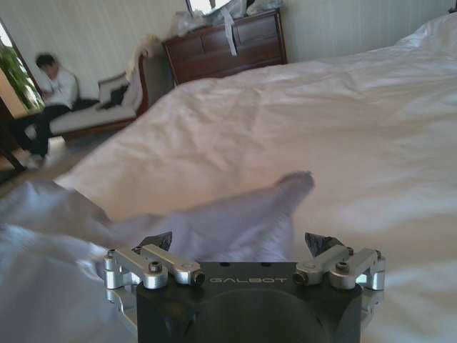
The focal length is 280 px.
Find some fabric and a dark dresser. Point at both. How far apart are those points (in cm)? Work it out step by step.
Fabric: at (62, 87), depth ≈ 358.0 cm
Dark dresser: at (198, 55), depth ≈ 278.8 cm
Difference in the image plane ≈ 184.1 cm
Depth difference = 358.0 − 278.8 = 79.2 cm
Distance = √(difference in the image plane² + depth difference²) = √(184.1² + 79.2²) = 200.4 cm
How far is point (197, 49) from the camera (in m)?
2.76
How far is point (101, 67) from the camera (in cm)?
357.1
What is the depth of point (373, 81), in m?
0.78
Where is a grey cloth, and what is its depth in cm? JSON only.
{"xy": [56, 235], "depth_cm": 32.6}
